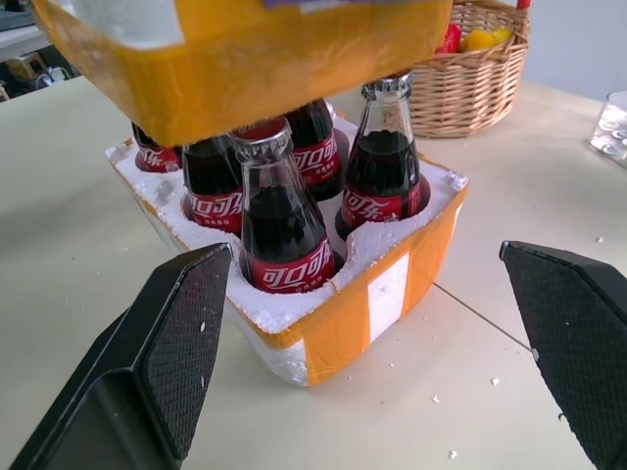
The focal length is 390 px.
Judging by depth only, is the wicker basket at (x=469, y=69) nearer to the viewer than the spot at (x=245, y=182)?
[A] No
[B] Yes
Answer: [A] No
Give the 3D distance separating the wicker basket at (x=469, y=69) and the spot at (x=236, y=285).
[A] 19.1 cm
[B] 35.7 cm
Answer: [B] 35.7 cm
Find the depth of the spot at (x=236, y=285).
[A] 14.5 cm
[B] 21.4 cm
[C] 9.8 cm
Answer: [B] 21.4 cm
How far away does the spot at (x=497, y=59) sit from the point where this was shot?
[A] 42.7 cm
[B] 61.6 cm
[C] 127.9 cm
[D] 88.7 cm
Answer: [A] 42.7 cm
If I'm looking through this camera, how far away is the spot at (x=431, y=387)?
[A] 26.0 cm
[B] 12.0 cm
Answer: [A] 26.0 cm
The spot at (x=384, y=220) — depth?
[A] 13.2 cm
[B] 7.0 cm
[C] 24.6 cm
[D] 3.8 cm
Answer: [C] 24.6 cm
